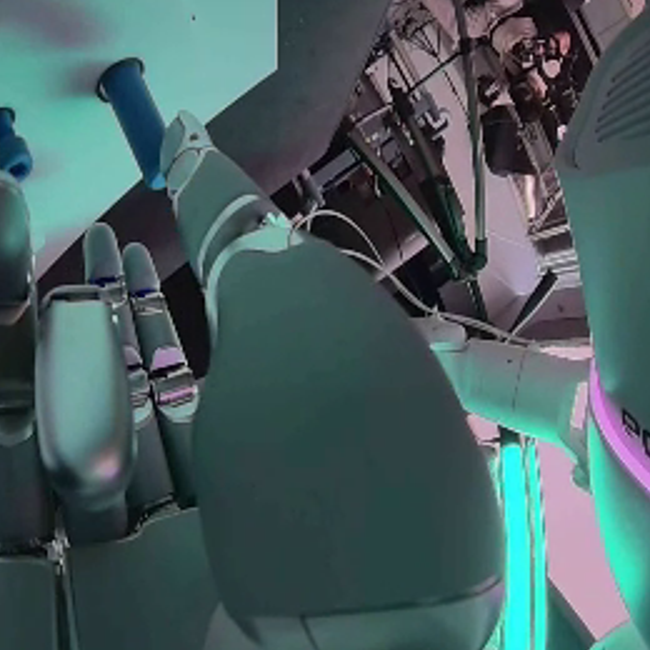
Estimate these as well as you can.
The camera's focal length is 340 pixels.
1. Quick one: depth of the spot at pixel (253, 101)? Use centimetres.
23.5 cm
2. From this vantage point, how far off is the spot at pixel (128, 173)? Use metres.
0.182 m
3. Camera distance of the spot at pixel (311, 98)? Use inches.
12.5 in
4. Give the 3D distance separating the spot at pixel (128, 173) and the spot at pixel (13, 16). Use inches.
5.6 in
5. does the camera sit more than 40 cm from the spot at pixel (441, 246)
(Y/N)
Y
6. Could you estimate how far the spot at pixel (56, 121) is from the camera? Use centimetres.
9.4 cm
